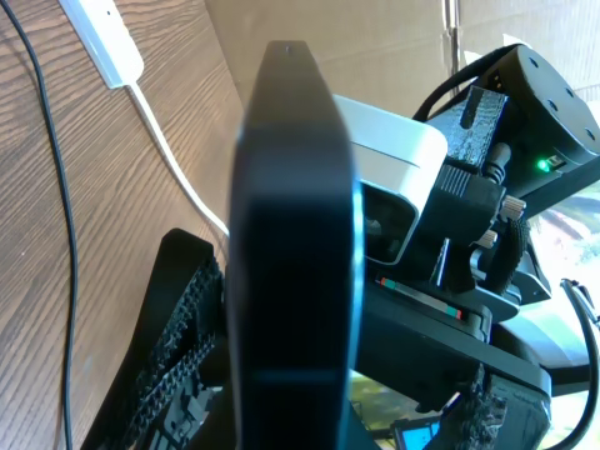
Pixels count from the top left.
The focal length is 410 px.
Distance from camera: which is greater, pixel (395, 55) or pixel (134, 199)?
a) pixel (134, 199) b) pixel (395, 55)
b)
Depth reading at pixel (8, 266)?
a) 138.9 centimeters b) 84.3 centimeters c) 51.1 centimeters d) 31.0 centimeters
d)
Depth reading at the phone at (293, 250)?
a) 2.0 centimeters b) 4.6 centimeters c) 3.0 centimeters
b)
